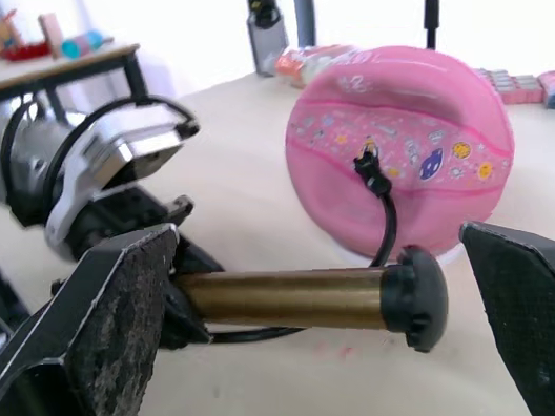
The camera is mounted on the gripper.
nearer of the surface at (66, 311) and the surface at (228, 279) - The surface at (66, 311).
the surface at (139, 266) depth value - 8.0 cm.
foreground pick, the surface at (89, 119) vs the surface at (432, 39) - The surface at (89, 119).
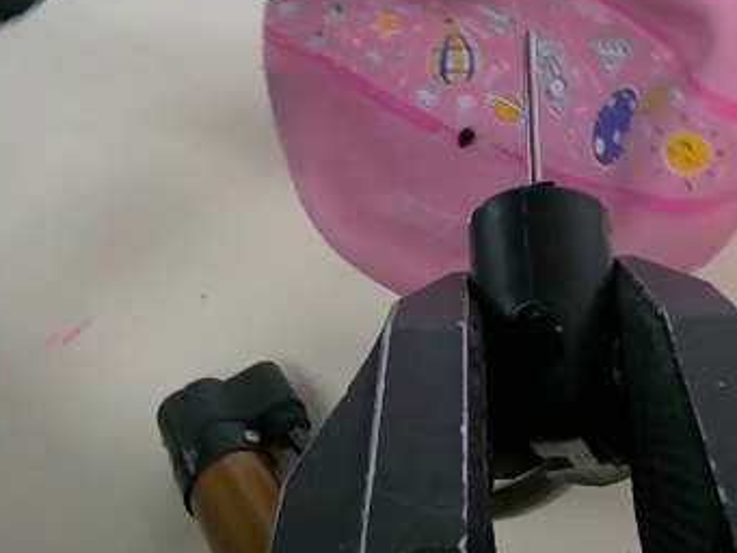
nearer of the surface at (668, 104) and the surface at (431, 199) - The surface at (668, 104).
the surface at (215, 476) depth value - 27.1 cm.
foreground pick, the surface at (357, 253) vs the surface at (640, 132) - The surface at (640, 132).
